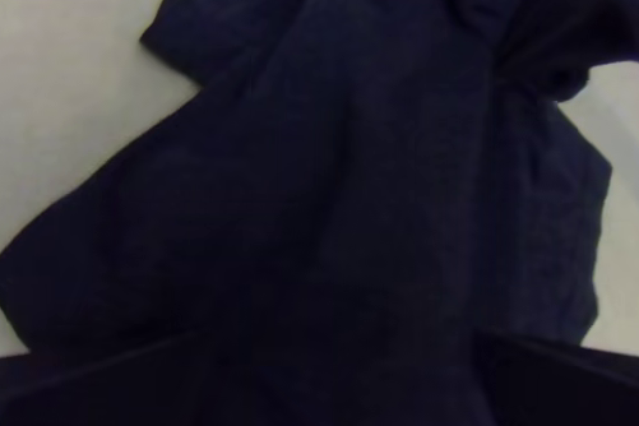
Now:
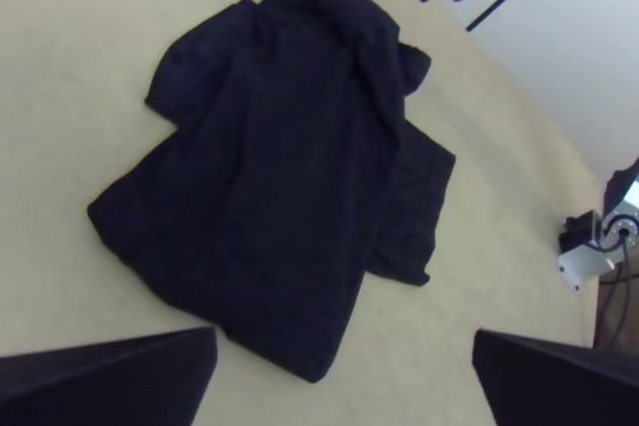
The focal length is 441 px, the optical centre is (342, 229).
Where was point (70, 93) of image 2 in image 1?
[4, 48]
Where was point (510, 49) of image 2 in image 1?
hidden
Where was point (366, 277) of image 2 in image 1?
hidden
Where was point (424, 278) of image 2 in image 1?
hidden
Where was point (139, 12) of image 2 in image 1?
out of view
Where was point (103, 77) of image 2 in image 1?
[68, 14]
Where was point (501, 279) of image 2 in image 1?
out of view
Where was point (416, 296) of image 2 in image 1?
hidden
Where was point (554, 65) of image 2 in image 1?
hidden
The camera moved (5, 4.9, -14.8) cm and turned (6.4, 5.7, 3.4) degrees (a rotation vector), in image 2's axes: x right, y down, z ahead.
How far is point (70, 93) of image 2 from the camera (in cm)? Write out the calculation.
Match in image 1: (4, 48)
Lens distortion: too large to triangulate
Estimated depth ≈ 26.2 cm
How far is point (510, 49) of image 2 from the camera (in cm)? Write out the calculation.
Match in image 1: hidden, so can't triangulate
Estimated depth ≈ 155.4 cm
